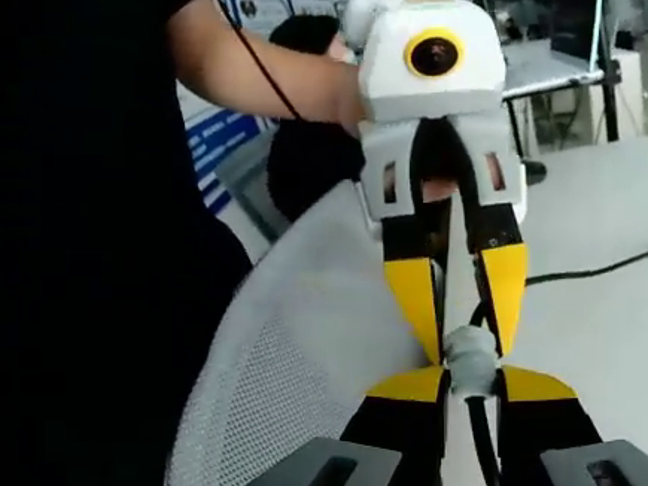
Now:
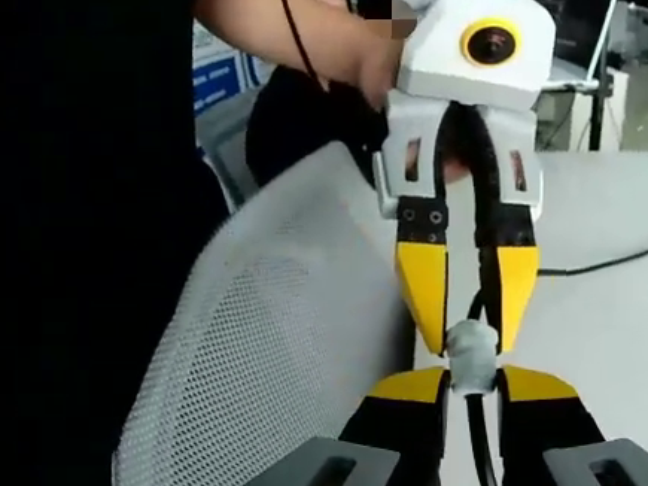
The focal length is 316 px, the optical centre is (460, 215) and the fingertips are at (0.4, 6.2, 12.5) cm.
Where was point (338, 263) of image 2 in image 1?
[365, 285]
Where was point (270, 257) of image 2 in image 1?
[298, 289]
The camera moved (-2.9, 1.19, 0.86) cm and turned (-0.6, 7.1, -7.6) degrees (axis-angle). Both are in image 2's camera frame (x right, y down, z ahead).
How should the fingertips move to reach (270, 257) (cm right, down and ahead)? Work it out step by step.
Same point in image 1: (298, 289)
Lens distortion: noticeable, but triangulation still works here
Without the rotation = (298, 289) rotated by (0.6, -7.1, 7.6) degrees = (236, 265)
Shift in x = 236 − 270 = -34 px
Pixels from centre = 236 − 460 = -224 px
Depth = (focal length × move right − pixels from centre × move ahead) ÷ shift = (316 × (-2.9) − (-224) × 0.86) ÷ (-34) = (-916.4 − (-192.64)) ÷ (-34) = -723.76 ÷ (-34) = 21.3 cm
Right of the camera ≈ -14.9 cm
Down from the camera ≈ 3.2 cm
From the fingertips = (right, down, depth) − fingertips = (-14.9, 3.2, 21.3) − (0.4, 6.2, 12.5) = (-15.3, -3.0, 8.8) cm
Would the fingertips close on that exact spot? no
